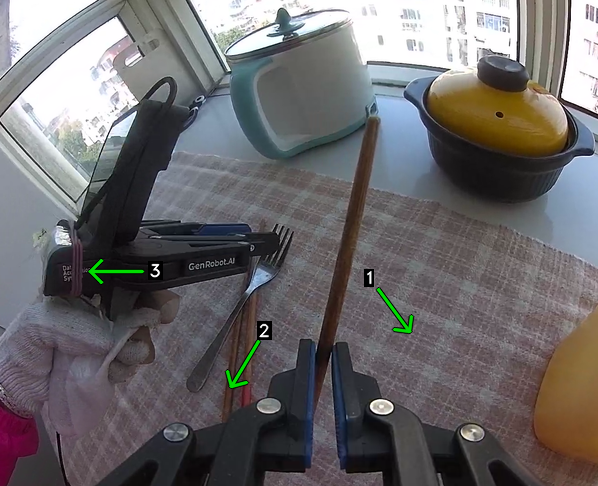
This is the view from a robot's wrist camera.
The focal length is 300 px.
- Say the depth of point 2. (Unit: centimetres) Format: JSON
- {"estimate_cm": 22.7}
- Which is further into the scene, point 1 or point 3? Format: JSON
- {"estimate": "point 1"}
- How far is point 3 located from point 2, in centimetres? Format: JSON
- {"estimate_cm": 15.9}
